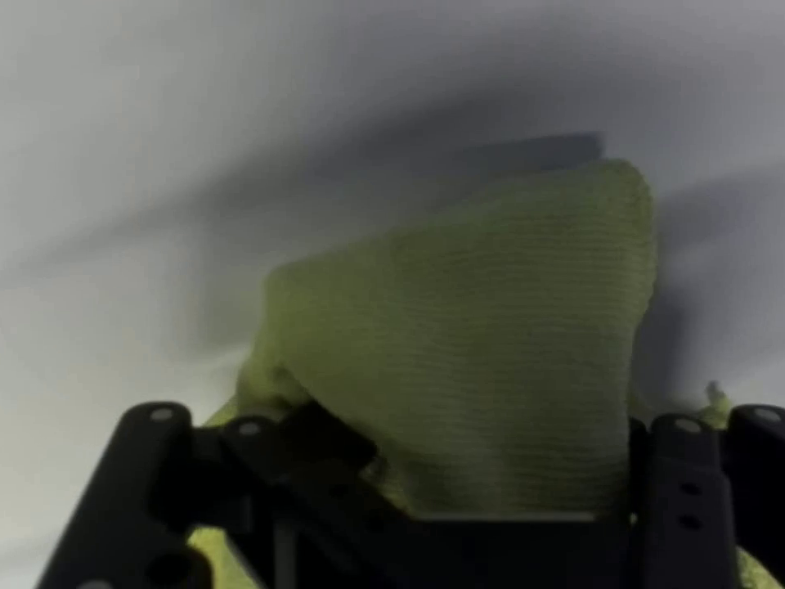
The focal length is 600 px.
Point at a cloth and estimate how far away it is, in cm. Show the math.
Location: (446, 328)
Edges: (256, 337), (632, 337)
Span in pixels = 632 - 256 = 376 px
True span ≈ 8.5 cm
Distance = focal length * true span / span in pixels = 600 * 8.5 / 376 = 13.6 cm
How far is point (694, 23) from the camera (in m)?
0.13
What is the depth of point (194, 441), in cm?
12.2
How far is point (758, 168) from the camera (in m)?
0.14
